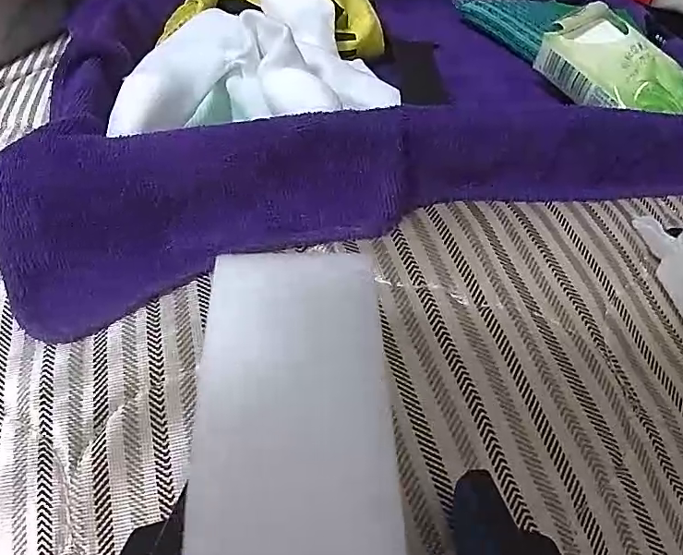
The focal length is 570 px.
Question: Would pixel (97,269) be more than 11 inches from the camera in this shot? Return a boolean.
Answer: false

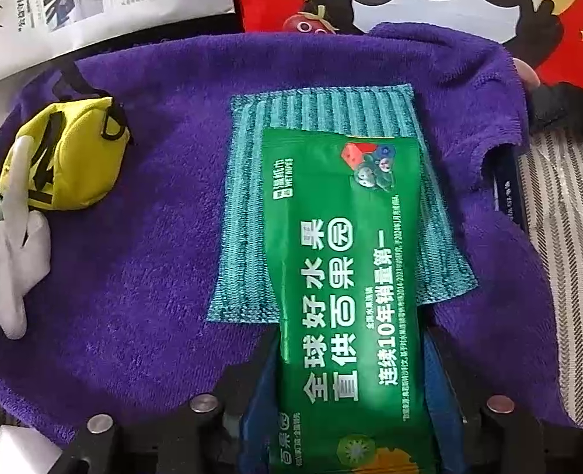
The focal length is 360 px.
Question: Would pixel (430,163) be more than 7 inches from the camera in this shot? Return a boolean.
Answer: false

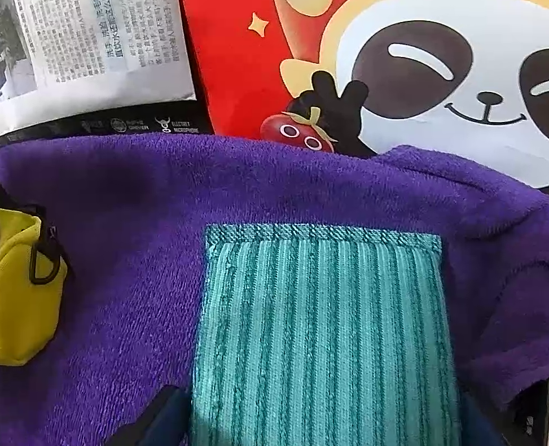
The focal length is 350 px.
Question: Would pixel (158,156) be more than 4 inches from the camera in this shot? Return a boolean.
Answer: true

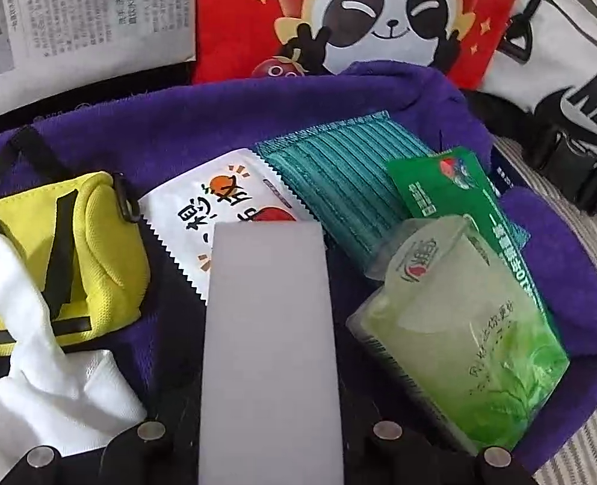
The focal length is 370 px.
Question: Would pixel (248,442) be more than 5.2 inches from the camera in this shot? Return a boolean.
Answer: false

